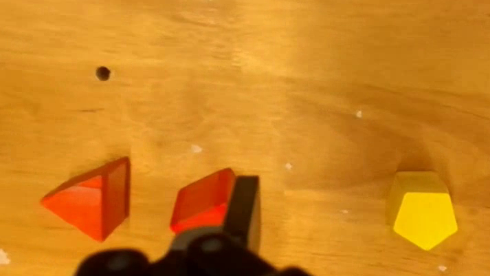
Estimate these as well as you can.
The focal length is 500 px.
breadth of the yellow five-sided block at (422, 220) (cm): 4.1
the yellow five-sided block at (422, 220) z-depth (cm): 30.8
